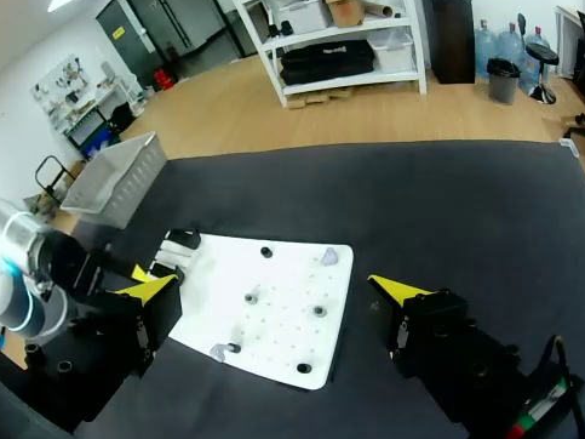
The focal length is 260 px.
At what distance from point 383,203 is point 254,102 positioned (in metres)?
2.216

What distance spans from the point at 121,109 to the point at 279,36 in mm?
3255

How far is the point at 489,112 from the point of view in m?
1.194

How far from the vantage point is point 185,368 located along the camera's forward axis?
258 mm

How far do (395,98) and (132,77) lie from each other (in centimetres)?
445.2

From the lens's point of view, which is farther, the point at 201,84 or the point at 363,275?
the point at 201,84

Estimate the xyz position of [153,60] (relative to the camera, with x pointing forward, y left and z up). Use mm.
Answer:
(3249, 2366, 2642)

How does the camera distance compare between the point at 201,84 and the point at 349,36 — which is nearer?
the point at 349,36

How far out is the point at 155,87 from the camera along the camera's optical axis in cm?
373.9

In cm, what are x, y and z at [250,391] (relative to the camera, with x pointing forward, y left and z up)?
(22.5, 4.2, -18.3)

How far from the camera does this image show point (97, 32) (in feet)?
8.226

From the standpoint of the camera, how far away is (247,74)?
8.975 feet

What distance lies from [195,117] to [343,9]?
194.1 cm

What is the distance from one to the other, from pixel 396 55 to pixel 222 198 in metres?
1.666

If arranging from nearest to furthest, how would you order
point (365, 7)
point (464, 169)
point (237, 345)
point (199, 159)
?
1. point (237, 345)
2. point (464, 169)
3. point (199, 159)
4. point (365, 7)

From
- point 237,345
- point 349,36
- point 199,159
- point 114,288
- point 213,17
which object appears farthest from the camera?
point 213,17

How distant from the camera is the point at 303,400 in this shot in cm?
20.5

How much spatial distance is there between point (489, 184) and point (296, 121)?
168.4 centimetres

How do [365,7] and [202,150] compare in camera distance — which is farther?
[202,150]

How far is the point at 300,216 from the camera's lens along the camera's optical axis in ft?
1.103

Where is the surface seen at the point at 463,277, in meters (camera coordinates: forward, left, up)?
(0.217, -0.175, -0.064)

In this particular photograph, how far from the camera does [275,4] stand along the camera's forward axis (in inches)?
59.11

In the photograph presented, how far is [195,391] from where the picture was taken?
23.7 centimetres
